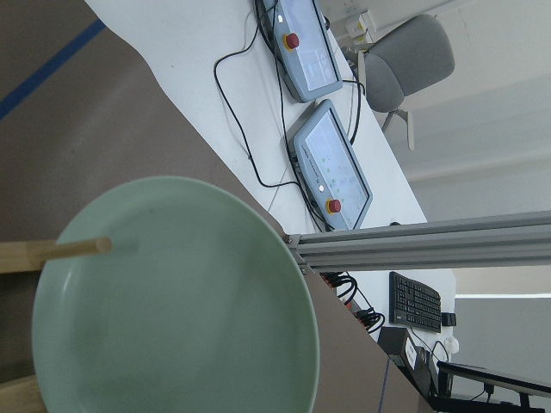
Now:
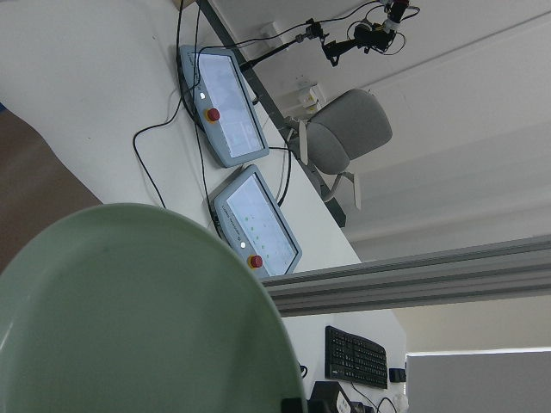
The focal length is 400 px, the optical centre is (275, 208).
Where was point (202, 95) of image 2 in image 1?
[280, 18]
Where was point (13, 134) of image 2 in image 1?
[115, 57]
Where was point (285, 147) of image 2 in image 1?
[353, 80]
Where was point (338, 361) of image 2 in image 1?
[402, 307]
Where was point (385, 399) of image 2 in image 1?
[437, 343]
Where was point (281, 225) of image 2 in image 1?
[354, 167]
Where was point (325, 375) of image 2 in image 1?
[389, 321]
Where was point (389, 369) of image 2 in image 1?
[442, 314]
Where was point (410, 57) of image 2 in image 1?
out of view
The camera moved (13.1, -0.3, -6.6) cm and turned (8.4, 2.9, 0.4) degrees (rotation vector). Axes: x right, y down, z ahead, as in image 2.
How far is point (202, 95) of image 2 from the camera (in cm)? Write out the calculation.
Same point in image 1: (280, 18)
Lens distortion: small
With the camera's turn undone = (280, 18) rotated by (-8.4, -2.9, -0.4) degrees = (259, 86)
Parallax in x = 259 - 202 = 57 px
Pixels from centre = 259 - 275 = -16 px
Depth = (focal length · move right - pixels from centre · move ahead) / parallax = (400 · 13.1 - (-16) · (-6.6)) / 57 = (5240 - 105.6) / 57 = 5134.4 / 57 = 90.1 cm
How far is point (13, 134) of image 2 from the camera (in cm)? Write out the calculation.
Same point in image 1: (115, 57)
Lens distortion: small
With the camera's turn undone = (115, 57) rotated by (-8.4, -2.9, -0.4) degrees = (98, 120)
Parallax in x = 98 - 13 = 85 px
Pixels from centre = 98 - 275 = -177 px
Depth = (focal length · move right - pixels from centre · move ahead) / parallax = (400 · 13.1 - (-177) · (-6.6)) / 85 = (5240 - 1168.2) / 85 = 4071.8 / 85 = 47.9 cm
